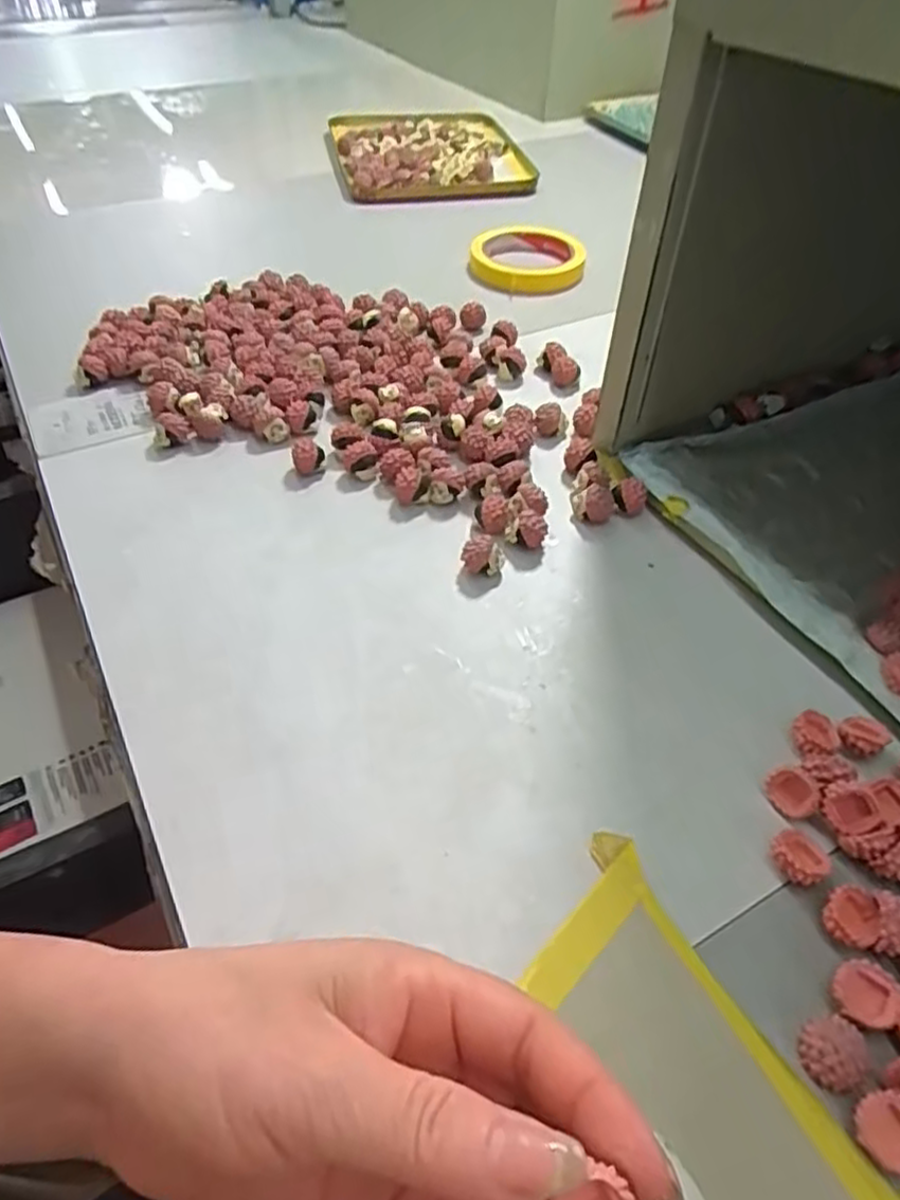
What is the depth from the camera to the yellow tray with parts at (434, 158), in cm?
81.4
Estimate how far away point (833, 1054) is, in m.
0.222
